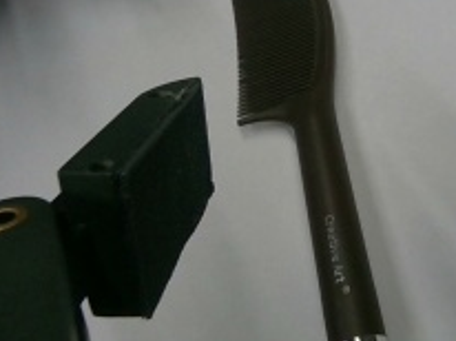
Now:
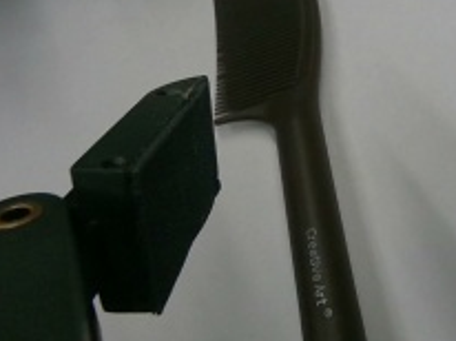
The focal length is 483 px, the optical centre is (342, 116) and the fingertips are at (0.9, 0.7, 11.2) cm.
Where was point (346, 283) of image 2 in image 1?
[362, 264]
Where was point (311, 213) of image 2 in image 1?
[328, 202]
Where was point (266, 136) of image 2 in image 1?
[286, 134]
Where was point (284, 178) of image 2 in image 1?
[303, 171]
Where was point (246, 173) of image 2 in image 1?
[267, 168]
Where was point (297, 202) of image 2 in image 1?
[316, 192]
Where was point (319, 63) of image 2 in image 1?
[333, 66]
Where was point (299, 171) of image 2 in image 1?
[317, 165]
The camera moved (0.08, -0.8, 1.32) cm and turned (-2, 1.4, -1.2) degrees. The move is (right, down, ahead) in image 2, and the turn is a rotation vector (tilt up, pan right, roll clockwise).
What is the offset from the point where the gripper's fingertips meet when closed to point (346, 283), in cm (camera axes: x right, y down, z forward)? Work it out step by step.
Match in image 1: (362, 264)
Lens distortion: small
Corrected for the turn = (362, 264) rotated by (2, -1.4, 1.2) degrees = (347, 246)
Disparity in y = 246 − 283 = -37 px
Pixels from centre = 246 − 116 = 130 px
Depth = (focal length × move down − pixels from centre × move ahead) ÷ disparity = (483 × (-0.8) − 130 × 1.32) ÷ (-37) = (-386.4 − 171.6) ÷ (-37) = -558 ÷ (-37) = 15.1 cm
Right of the camera = (x − centre x) × depth ÷ focal length = (346 − 342) × 15.1 ÷ 483 = 0.1 cm
Down from the camera = (y − centre y) × depth ÷ focal length = (283 − 116) × 15.1 ÷ 483 = 5.2 cm
Offset = (right, down, depth) − fingertips = (0.1, 5.2, 15.1) − (0.9, 0.7, 11.2) = (-0.8, 4.5, 3.9) cm
Between the fingers? no
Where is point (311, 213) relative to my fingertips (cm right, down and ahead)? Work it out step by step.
Match in image 1: (328, 202)
Lens distortion: small
Corrected for the turn = (328, 202) rotated by (2, -1.4, 1.2) degrees = (315, 184)
Disparity in y = 184 − 213 = -29 px
Pixels from centre = 184 − 116 = 68 px
Depth = (focal length × move down − pixels from centre × move ahead) ÷ disparity = (483 × (-0.8) − 68 × 1.32) ÷ (-29) = (-386.4 − 89.76) ÷ (-29) = -476.16 ÷ (-29) = 16.4 cm
Right of the camera = (x − centre x) × depth ÷ focal length = (311 − 342) × 16.4 ÷ 483 = -1.1 cm
Down from the camera = (y − centre y) × depth ÷ focal length = (213 − 116) × 16.4 ÷ 483 = 3.3 cm
Offset = (right, down, depth) − fingertips = (-1.1, 3.3, 16.4) − (0.9, 0.7, 11.2) = (-2.0, 2.6, 5.2) cm
Between the fingers? no
